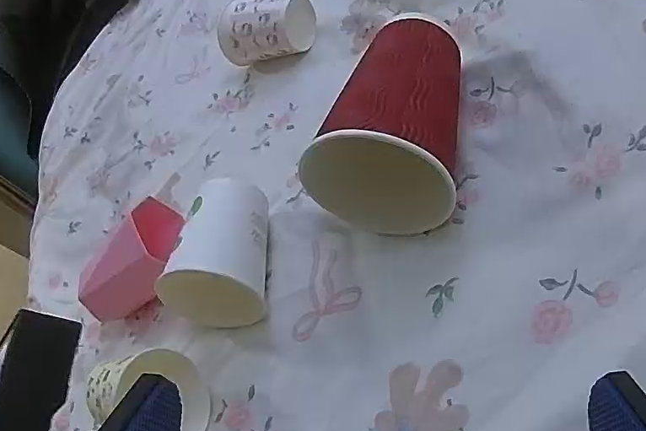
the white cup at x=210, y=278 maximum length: 95 mm
